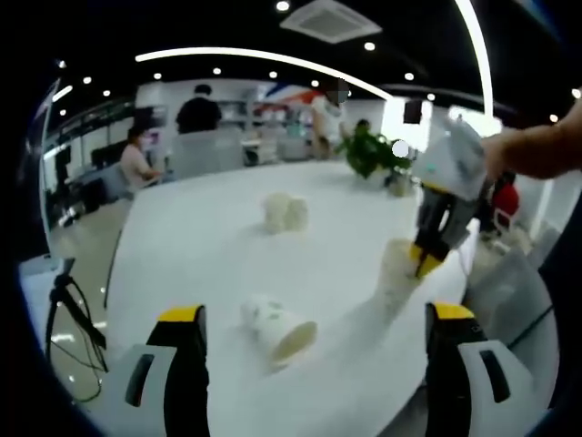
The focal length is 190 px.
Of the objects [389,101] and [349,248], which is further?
[389,101]

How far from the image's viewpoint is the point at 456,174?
0.130m

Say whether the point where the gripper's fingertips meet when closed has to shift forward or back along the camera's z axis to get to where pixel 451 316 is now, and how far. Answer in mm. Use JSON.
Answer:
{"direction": "back", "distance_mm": 50}

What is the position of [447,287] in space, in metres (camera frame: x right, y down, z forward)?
(0.303, 0.139, 0.335)

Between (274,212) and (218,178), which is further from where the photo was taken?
(218,178)

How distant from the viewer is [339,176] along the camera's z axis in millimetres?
1098

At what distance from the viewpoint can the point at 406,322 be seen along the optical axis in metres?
0.266

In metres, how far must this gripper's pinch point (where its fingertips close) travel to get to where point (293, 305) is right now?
0.191

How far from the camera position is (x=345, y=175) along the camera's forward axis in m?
1.146

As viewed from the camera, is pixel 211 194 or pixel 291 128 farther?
pixel 291 128

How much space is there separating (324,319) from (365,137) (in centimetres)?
78.3

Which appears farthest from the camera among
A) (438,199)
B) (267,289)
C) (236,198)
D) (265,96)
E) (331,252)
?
(265,96)

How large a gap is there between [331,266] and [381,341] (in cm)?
19.0

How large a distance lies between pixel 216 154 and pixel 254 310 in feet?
3.500

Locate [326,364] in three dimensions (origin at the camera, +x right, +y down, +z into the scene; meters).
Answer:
(0.021, 0.184, 0.205)

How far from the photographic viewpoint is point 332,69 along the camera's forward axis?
3.379 meters

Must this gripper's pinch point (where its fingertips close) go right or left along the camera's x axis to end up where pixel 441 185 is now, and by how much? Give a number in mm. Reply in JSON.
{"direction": "right", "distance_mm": 122}

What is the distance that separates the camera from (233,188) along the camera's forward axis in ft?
2.542

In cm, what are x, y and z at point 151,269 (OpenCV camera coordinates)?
(-34.6, 9.7, 30.7)

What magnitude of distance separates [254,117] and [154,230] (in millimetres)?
5189

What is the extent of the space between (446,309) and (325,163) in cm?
147.2

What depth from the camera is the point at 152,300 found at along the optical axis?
241 millimetres

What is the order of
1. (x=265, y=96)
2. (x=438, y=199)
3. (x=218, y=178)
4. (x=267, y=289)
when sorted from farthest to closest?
(x=265, y=96) > (x=218, y=178) > (x=267, y=289) > (x=438, y=199)

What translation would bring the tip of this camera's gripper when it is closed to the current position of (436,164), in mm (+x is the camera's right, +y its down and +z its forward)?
(118, -105, 21)

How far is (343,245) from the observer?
46.5 centimetres

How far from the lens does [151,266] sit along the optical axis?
0.314m

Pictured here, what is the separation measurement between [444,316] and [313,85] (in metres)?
6.740
